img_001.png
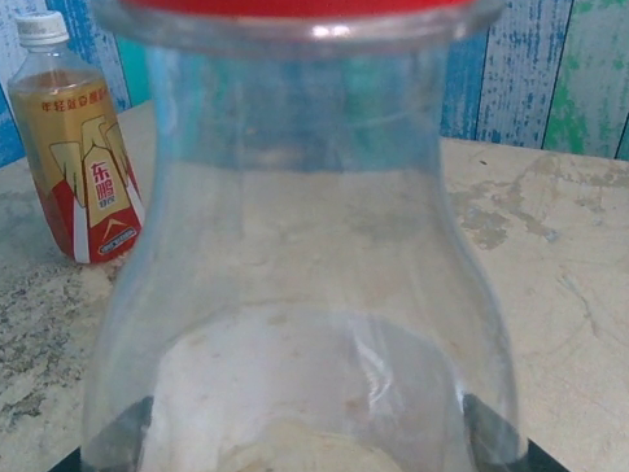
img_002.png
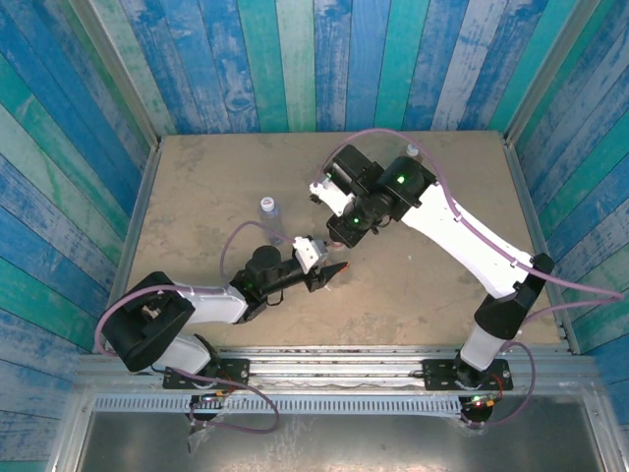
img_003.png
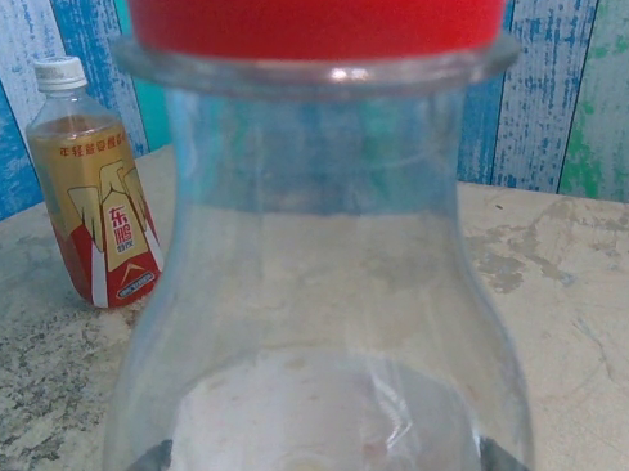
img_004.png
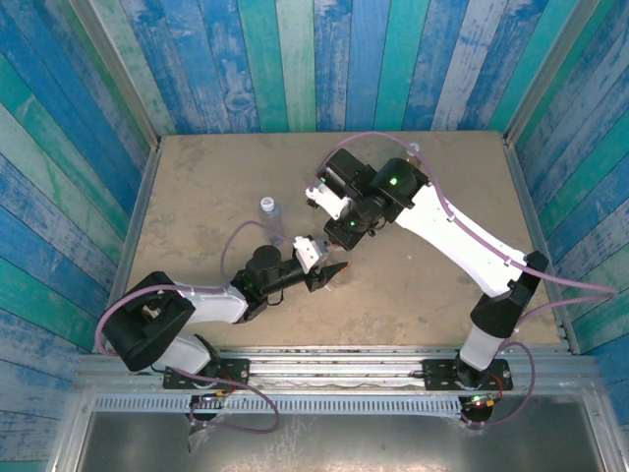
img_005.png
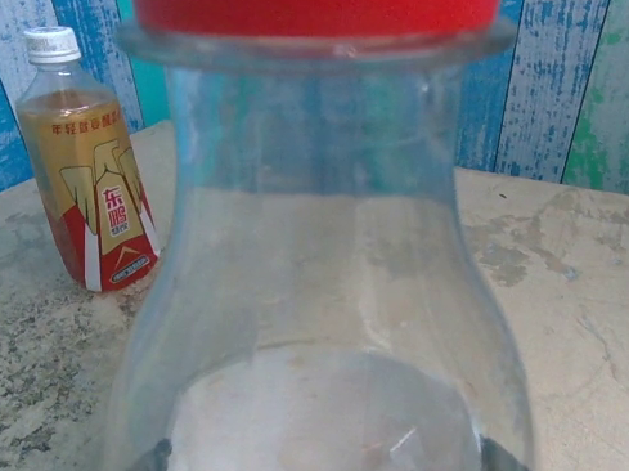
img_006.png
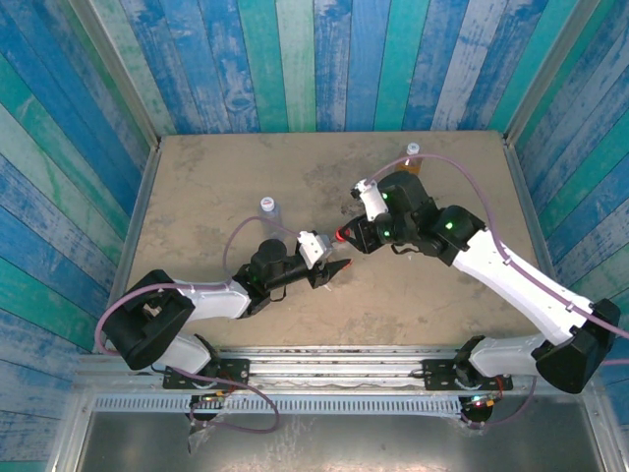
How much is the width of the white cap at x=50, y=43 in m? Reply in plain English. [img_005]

Approximately 0.020 m.

